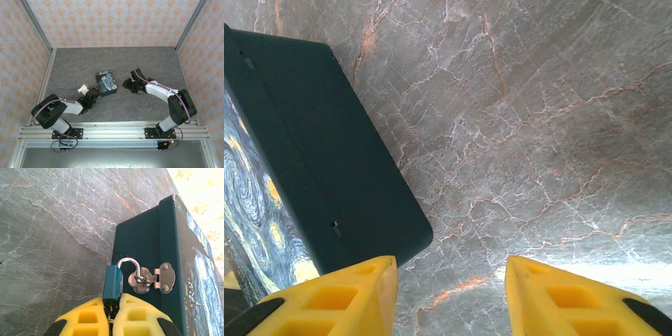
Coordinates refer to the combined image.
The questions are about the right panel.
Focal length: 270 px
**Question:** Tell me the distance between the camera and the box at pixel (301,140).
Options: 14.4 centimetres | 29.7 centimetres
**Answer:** 14.4 centimetres

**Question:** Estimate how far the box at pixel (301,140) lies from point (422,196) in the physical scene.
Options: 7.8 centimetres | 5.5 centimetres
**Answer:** 7.8 centimetres

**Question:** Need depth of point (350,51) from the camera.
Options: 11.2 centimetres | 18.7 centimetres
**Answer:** 18.7 centimetres

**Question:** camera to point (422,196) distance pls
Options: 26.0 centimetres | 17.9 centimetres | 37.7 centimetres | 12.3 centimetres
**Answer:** 17.9 centimetres

